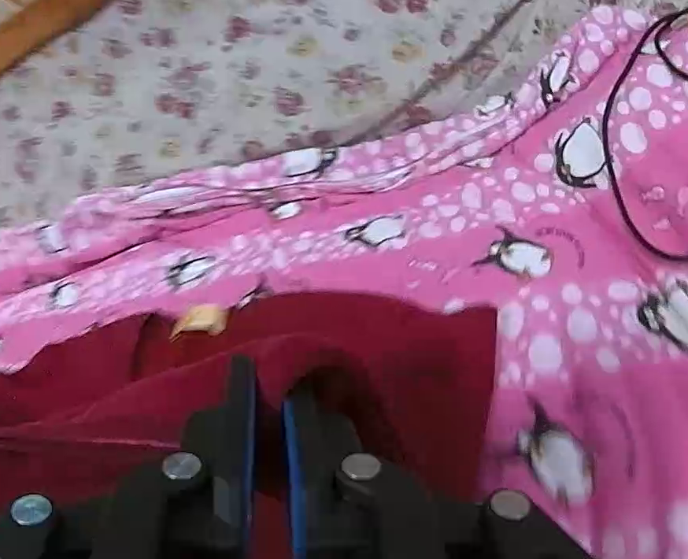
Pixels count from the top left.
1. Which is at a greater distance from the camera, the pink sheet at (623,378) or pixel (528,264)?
pixel (528,264)
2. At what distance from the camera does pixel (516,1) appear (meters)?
0.36 meters
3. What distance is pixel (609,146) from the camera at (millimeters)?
279 millimeters
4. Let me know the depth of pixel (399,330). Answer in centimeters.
26 centimeters
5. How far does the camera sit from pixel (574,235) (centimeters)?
28 centimeters
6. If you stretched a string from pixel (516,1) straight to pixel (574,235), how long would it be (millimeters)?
224 millimeters
